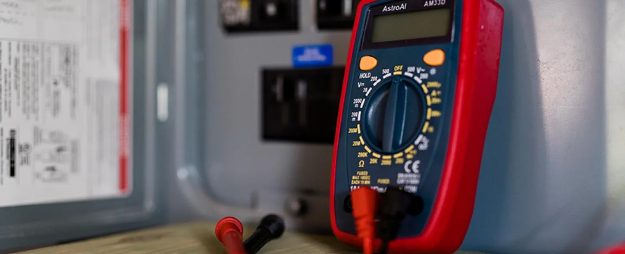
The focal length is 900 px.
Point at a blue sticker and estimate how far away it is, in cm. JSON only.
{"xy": [313, 56], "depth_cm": 61.4}
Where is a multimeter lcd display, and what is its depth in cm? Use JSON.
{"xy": [411, 25], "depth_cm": 51.4}
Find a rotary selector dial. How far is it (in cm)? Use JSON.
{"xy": [393, 114], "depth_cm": 49.7}
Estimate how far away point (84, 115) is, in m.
0.589
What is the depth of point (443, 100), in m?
0.483
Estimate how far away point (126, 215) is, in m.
0.615
